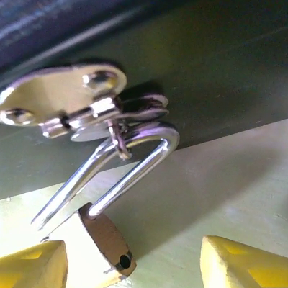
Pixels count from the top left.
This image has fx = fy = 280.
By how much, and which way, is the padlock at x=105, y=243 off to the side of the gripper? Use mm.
Maybe 10 mm to the left.

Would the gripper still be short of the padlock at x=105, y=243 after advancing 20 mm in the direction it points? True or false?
false

